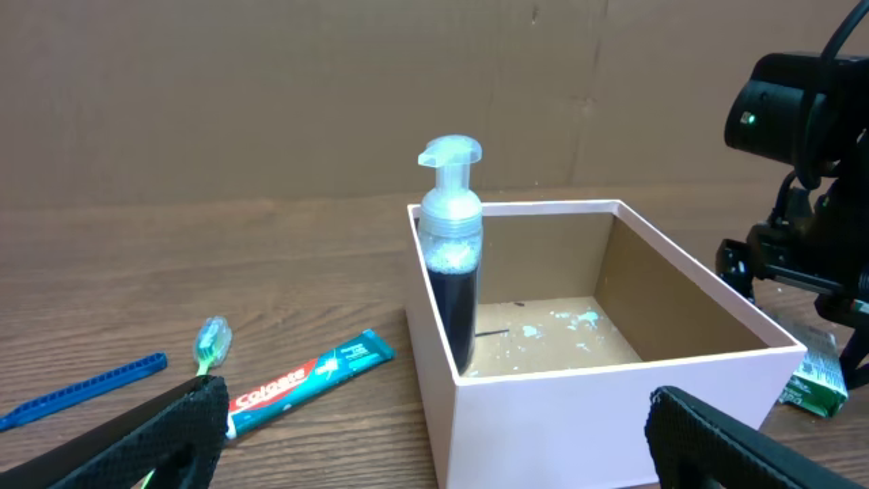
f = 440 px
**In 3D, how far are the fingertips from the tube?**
Distance is 22.7 centimetres.

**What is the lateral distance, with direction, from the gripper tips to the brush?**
16.6 centimetres left to line up with the brush.

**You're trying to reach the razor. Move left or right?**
Left, judging by the image.

